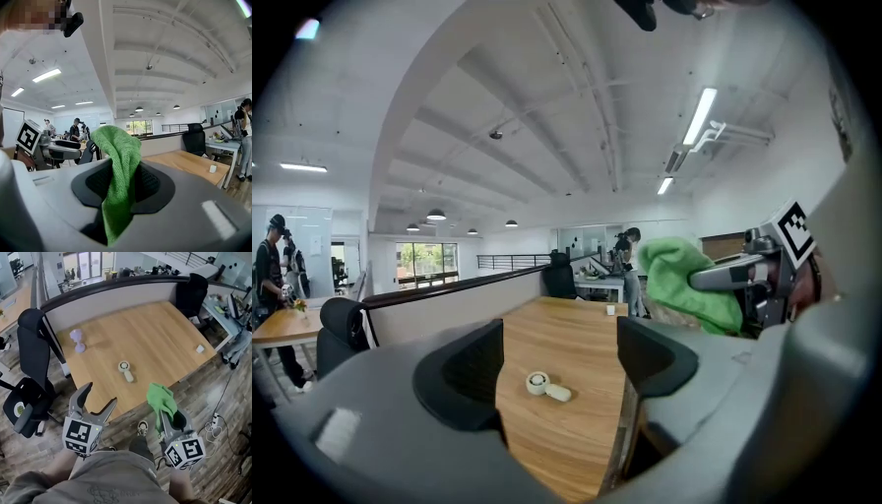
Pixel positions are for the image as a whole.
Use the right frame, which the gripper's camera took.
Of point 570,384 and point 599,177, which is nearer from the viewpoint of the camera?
point 570,384

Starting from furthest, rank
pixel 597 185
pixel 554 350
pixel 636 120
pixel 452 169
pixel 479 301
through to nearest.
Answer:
1. pixel 597 185
2. pixel 452 169
3. pixel 636 120
4. pixel 479 301
5. pixel 554 350

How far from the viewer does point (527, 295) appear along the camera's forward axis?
124.9 cm

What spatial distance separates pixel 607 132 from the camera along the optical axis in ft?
7.645

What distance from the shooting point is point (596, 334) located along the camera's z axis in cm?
67.7

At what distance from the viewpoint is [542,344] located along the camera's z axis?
0.615m

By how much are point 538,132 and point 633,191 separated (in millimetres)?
4214

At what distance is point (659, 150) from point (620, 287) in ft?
11.361

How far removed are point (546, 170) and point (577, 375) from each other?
5039 mm

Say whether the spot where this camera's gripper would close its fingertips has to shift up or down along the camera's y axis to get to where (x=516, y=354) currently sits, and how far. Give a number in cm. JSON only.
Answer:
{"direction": "down", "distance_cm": 39.5}

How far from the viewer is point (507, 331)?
28.28 inches

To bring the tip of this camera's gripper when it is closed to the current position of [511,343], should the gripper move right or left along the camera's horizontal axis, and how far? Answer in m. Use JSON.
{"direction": "left", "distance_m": 0.258}

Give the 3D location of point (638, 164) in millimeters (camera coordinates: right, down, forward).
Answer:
(2092, -2413, 3575)

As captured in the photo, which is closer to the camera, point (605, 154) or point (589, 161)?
point (605, 154)

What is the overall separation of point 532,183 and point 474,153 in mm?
2267

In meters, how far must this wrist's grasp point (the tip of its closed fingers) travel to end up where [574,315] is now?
0.902

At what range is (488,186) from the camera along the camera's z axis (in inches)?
186.48

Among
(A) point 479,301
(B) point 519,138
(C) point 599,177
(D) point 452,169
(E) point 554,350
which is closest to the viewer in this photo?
(E) point 554,350

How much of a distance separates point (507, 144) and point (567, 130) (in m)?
1.519

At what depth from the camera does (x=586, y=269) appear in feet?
7.754

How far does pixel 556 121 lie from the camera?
235.1cm

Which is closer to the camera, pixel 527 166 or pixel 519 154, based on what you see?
pixel 519 154

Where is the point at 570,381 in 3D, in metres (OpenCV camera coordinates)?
(0.022, 0.440, 0.398)

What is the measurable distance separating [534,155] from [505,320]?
162.35 inches

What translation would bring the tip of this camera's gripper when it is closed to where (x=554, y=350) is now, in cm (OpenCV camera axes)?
(-4.8, 38.8, 46.8)

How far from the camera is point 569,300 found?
122.8 centimetres

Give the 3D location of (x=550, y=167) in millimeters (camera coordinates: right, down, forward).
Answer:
(-433, -2561, 4226)
